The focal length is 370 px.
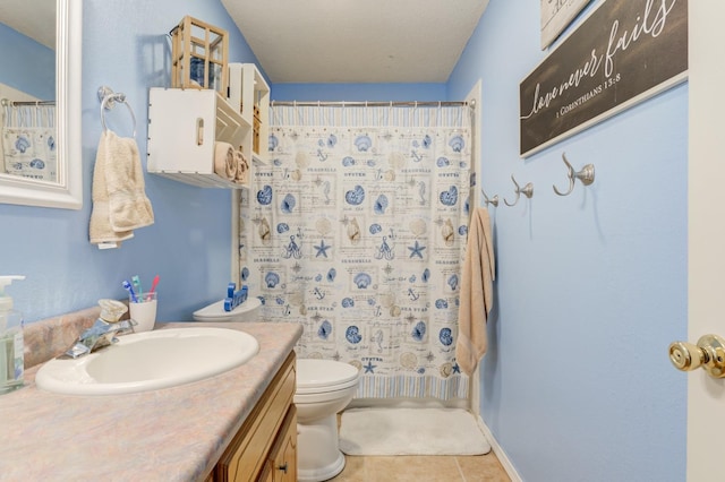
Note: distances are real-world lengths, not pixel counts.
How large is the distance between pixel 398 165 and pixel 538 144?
3.13 ft

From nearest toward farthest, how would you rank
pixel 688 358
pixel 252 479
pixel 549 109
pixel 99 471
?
pixel 99 471, pixel 688 358, pixel 252 479, pixel 549 109

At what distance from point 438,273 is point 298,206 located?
0.95m

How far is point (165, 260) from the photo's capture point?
146 cm

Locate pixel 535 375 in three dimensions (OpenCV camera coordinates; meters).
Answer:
(0.68, 0.53, 1.45)

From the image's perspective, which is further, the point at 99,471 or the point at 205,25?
the point at 205,25

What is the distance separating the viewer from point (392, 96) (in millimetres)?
3102

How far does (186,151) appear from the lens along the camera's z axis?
1313 mm

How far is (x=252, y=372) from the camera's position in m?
0.77

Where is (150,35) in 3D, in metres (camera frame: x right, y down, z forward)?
(-0.77, -0.74, 1.32)

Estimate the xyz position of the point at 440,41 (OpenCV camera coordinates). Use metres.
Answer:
(0.51, -1.31, 2.41)

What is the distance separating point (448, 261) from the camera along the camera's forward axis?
2229 millimetres

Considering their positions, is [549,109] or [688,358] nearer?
[688,358]

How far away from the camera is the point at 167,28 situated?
4.71ft

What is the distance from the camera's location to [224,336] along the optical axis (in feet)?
3.40

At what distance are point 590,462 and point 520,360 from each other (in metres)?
0.51

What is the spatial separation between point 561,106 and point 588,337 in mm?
757

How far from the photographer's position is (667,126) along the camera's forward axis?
0.82 m

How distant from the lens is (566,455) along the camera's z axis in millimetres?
1221

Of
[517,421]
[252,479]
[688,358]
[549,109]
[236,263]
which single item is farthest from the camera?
[236,263]

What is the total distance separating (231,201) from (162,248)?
0.81 m

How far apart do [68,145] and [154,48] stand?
0.61m
